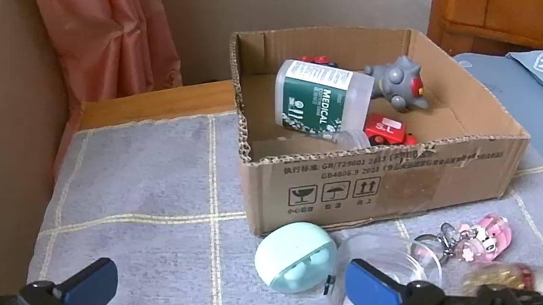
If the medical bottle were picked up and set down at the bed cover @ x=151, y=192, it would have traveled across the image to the left.
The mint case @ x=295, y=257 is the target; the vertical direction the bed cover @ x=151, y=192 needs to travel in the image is down.
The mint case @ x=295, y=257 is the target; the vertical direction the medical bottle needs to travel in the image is down.
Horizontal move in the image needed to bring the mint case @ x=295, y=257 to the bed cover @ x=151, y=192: left.
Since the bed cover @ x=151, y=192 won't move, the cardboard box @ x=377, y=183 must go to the left in the image to meet it.
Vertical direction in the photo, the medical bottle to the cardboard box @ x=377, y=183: down.
